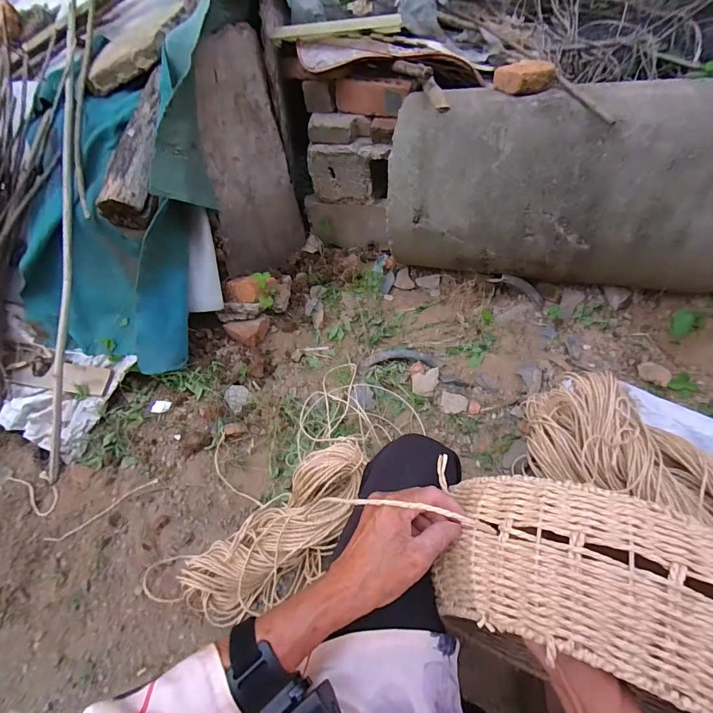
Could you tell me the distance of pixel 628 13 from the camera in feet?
4.377

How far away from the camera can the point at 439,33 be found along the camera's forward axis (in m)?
1.276

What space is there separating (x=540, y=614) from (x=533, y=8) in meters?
1.924

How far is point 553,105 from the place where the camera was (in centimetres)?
92.2

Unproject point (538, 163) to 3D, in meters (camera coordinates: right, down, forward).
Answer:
(0.438, -0.464, 0.905)

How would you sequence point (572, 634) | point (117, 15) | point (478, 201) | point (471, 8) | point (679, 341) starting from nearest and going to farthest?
point (572, 634) → point (478, 201) → point (679, 341) → point (117, 15) → point (471, 8)

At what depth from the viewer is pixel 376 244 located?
149.7 cm

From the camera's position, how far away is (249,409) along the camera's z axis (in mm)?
1045

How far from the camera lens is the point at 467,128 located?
0.970m

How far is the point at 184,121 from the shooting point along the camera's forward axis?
3.064 feet

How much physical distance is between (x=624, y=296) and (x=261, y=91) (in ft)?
4.220

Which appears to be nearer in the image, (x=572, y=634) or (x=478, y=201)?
(x=572, y=634)

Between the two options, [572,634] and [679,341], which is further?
[679,341]

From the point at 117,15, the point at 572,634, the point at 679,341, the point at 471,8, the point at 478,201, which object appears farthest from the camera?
the point at 471,8

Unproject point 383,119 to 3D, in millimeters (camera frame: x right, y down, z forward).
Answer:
(85, -745, 1183)

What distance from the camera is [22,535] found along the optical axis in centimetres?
93.3

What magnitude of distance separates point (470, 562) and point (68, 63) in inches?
65.77

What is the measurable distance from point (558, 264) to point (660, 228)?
226 millimetres

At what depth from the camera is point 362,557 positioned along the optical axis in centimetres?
30.9

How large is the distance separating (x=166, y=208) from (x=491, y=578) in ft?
3.488

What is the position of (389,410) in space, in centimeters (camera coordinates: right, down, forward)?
(8.9, 14.7, 101.9)

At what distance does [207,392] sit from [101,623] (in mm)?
563
